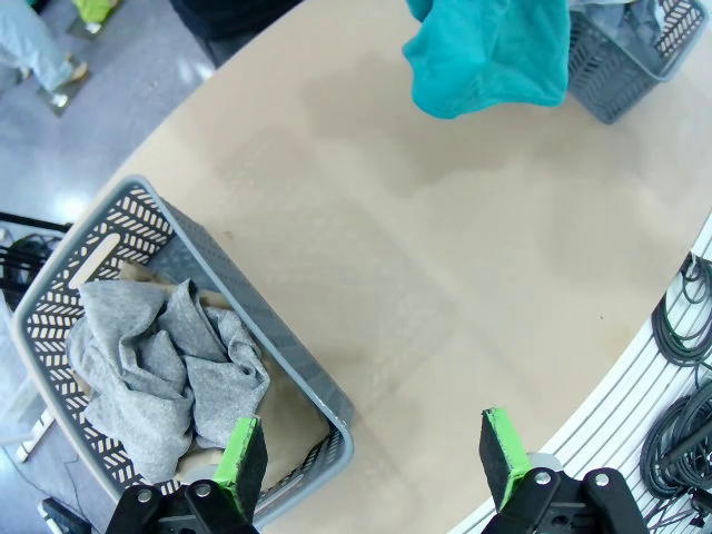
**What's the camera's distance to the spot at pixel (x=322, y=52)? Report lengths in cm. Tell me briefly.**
About 44.8cm.

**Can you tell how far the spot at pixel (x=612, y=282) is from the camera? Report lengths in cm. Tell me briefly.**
Around 38.4cm.

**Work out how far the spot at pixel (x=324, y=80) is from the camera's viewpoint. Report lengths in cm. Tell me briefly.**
Looks like 44.3cm.

